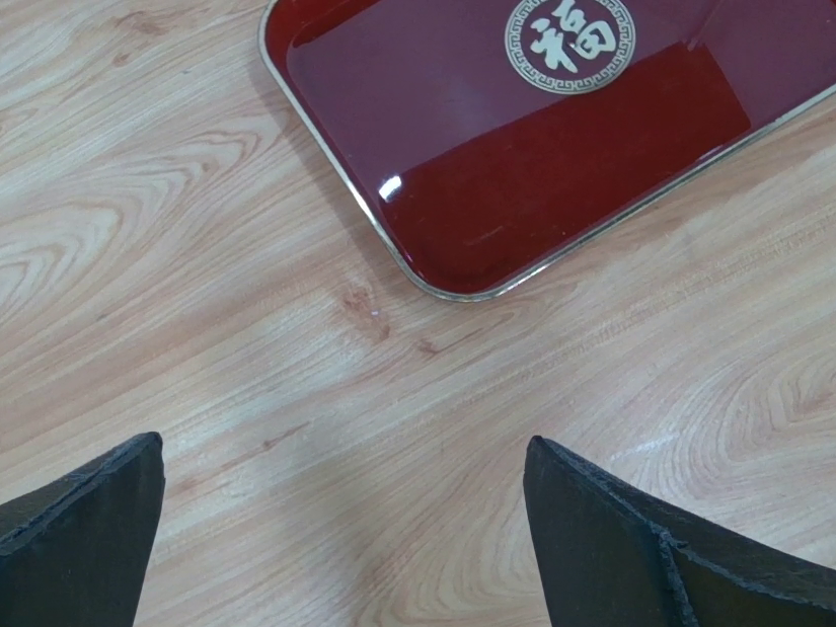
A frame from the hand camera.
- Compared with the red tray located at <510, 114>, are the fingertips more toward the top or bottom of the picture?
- Bottom
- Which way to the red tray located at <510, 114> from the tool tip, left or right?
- Right
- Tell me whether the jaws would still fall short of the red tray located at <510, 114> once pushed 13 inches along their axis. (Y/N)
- N
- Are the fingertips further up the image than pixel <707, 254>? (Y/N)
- N
